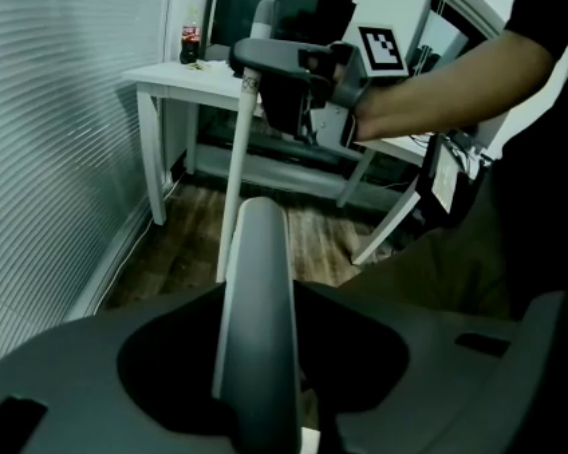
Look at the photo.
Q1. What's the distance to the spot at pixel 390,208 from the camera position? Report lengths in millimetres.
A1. About 1657 millimetres

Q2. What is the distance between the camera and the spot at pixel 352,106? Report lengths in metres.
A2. About 0.185 metres

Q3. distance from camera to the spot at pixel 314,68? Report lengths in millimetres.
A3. About 166 millimetres

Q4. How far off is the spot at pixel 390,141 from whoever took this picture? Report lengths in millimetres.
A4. About 626 millimetres

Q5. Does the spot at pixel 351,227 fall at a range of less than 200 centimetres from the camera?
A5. Yes

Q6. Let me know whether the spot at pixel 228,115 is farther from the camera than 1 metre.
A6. Yes

